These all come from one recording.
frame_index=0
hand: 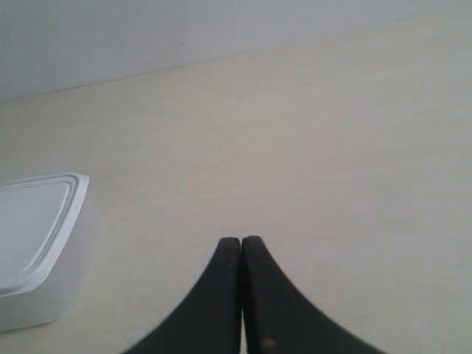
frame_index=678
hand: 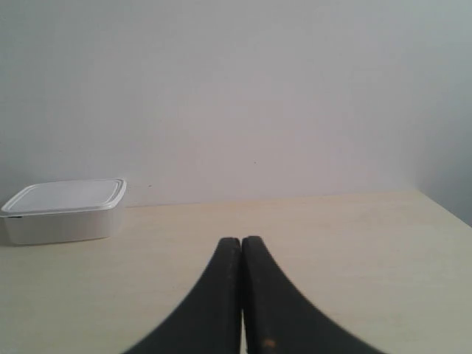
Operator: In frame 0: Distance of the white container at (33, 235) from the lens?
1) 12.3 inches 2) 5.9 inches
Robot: 1
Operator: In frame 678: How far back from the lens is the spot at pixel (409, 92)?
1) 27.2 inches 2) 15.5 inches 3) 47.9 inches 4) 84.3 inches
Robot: 1
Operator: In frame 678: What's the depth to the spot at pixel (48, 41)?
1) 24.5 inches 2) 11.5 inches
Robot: 1
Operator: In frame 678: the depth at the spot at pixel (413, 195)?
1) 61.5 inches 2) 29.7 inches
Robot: 2
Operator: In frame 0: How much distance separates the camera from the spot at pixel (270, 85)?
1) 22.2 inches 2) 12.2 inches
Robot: 1
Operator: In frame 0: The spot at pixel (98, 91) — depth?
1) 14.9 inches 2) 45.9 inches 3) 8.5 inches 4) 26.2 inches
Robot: 4
